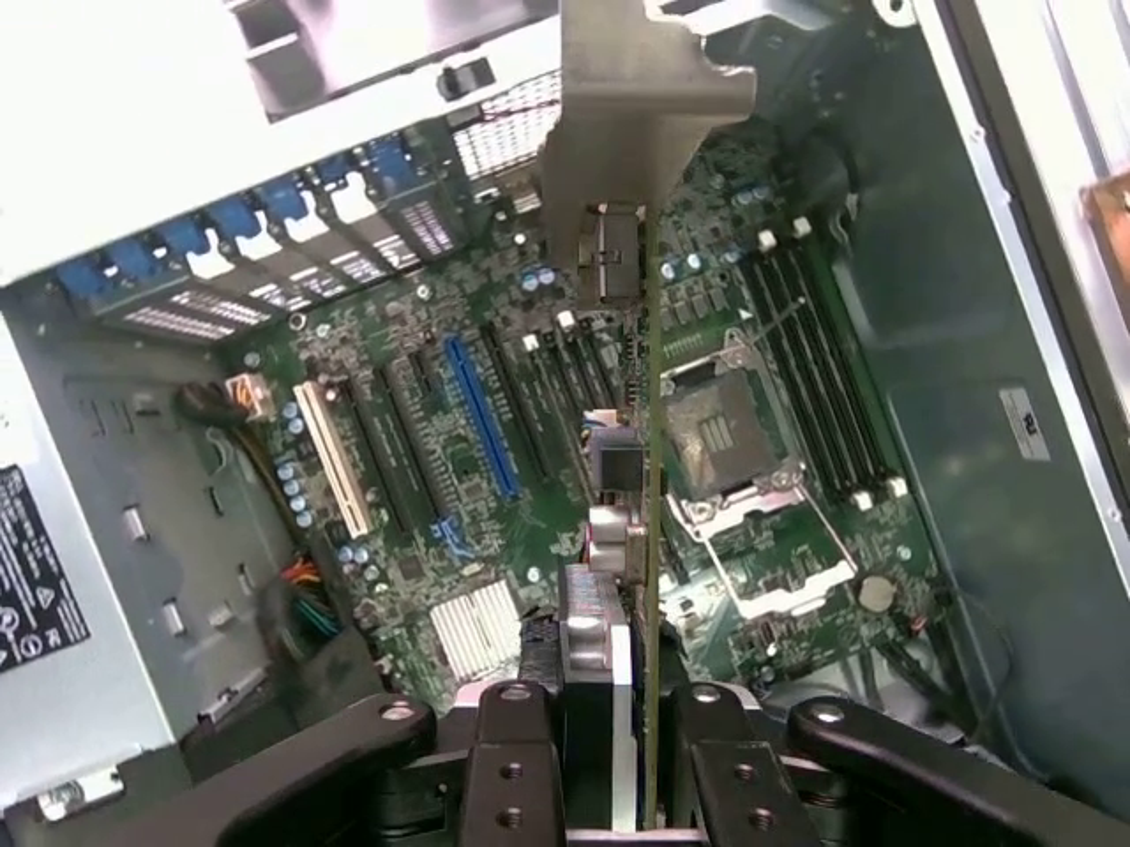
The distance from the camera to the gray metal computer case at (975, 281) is 257 mm.
